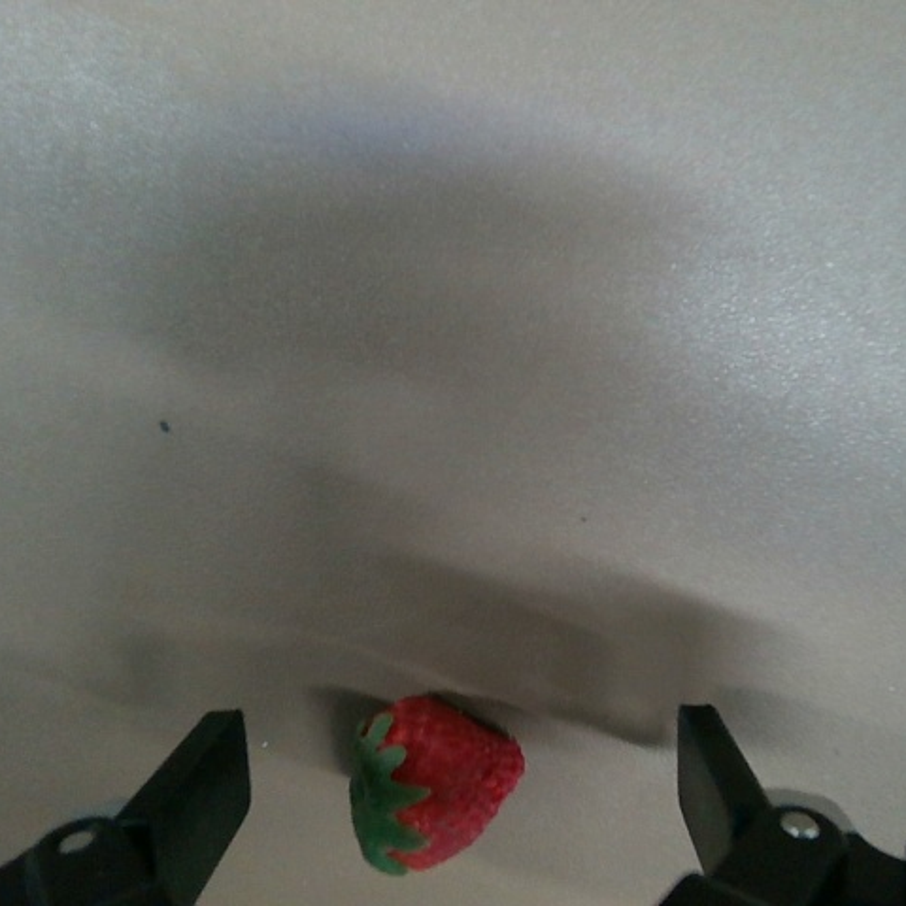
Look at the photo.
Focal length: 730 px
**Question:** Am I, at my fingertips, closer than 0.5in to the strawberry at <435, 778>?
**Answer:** No.

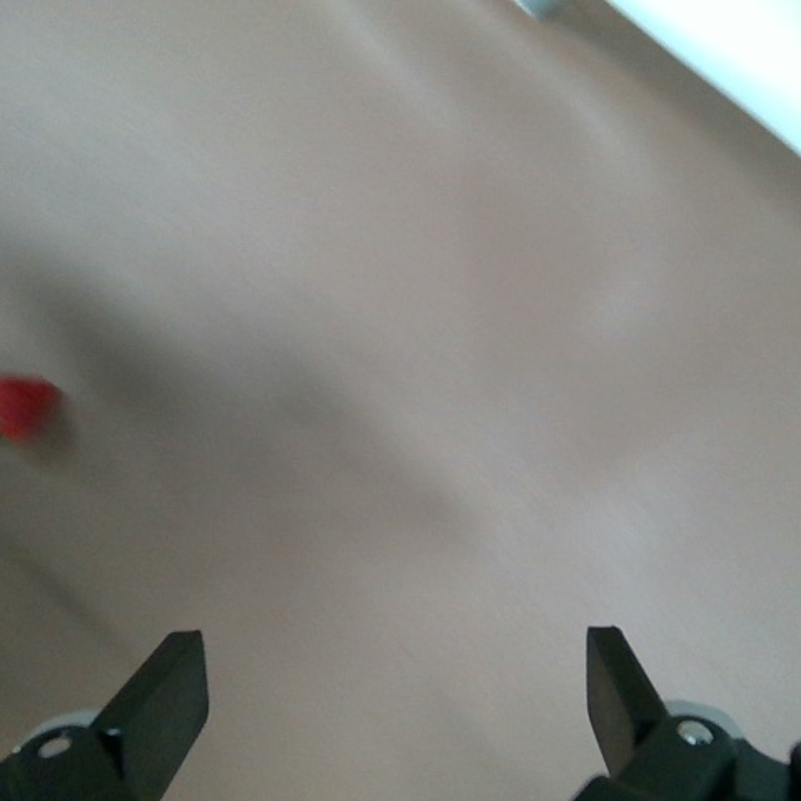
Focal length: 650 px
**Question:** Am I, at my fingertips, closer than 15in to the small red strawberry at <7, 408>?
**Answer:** Yes.

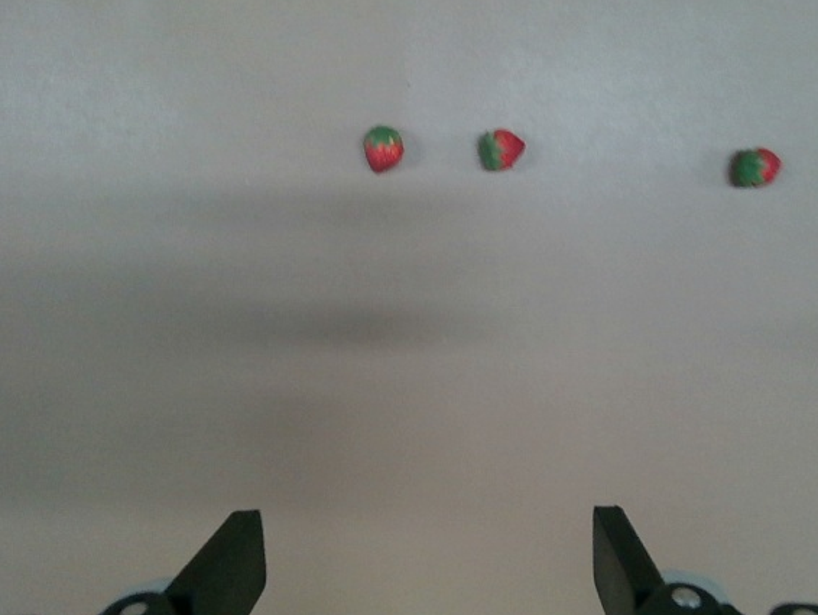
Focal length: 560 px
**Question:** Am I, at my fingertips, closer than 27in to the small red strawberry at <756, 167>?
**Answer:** Yes.

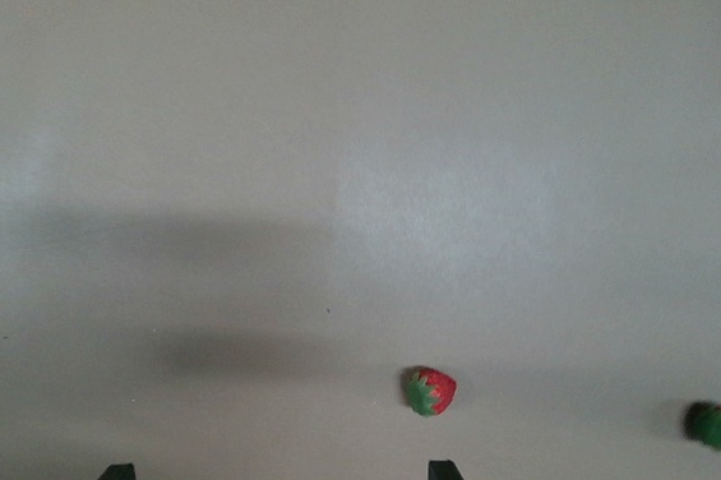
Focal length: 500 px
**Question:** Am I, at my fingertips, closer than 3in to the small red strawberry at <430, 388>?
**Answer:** No.

